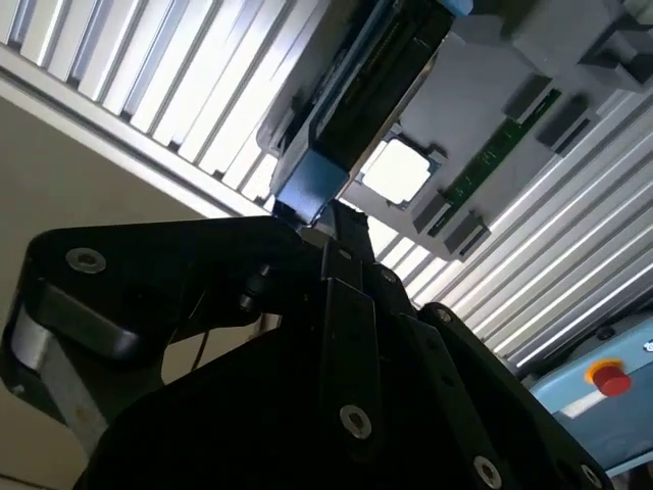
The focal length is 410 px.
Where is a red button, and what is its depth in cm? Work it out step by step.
Position in the image: (610, 380)
Edges: (600, 391), (622, 370)
Size in the image = √((622 − 600)² + (391 − 370)²) = 30 px
Real size ≈ 2.9 cm
Distance = focal length × real size ÷ size in the image = 410 × 2.9 ÷ 30 = 39.6 cm
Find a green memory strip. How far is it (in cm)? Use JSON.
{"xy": [511, 132], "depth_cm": 30.2}
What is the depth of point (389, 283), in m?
0.12
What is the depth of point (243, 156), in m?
0.33
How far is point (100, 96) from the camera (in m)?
0.31
